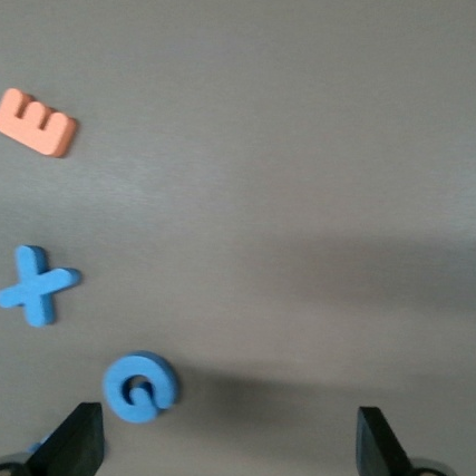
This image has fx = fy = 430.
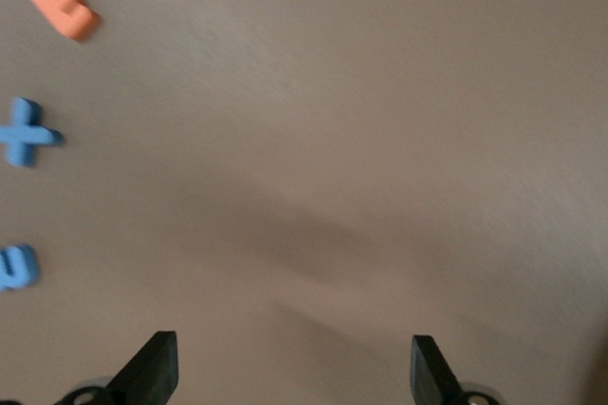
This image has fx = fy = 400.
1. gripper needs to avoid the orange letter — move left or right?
Right.
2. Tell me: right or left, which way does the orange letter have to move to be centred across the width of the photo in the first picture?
Right.
